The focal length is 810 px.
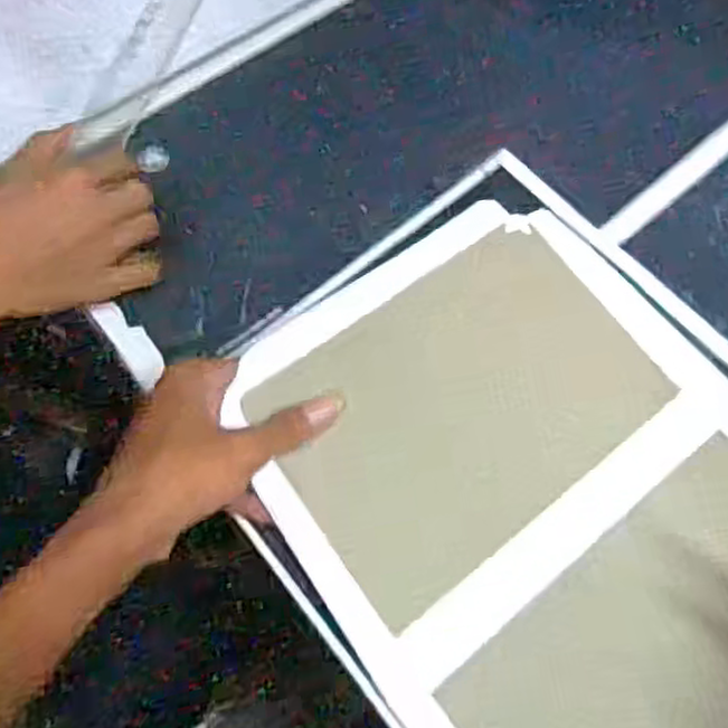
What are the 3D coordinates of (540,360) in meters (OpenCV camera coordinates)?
(0.106, -0.007, 0.482)

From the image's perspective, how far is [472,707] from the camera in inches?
16.64

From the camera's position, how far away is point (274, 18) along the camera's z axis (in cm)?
58.8

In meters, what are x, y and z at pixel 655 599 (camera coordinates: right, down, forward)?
(0.152, 0.115, 0.439)

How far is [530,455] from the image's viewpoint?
476mm

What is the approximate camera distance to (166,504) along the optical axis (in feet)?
1.34

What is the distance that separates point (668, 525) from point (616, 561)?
35mm

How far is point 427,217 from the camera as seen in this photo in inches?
20.37

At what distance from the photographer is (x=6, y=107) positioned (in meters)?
0.54

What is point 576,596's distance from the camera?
44.1 cm

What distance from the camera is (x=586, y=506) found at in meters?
0.46

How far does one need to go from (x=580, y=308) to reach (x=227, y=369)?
0.695 feet

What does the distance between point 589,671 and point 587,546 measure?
2.29 inches

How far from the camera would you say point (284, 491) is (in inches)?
16.93

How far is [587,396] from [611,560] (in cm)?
9.0

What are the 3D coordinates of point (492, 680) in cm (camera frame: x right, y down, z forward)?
(6.5, 14.8, 42.8)

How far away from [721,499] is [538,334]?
131 millimetres
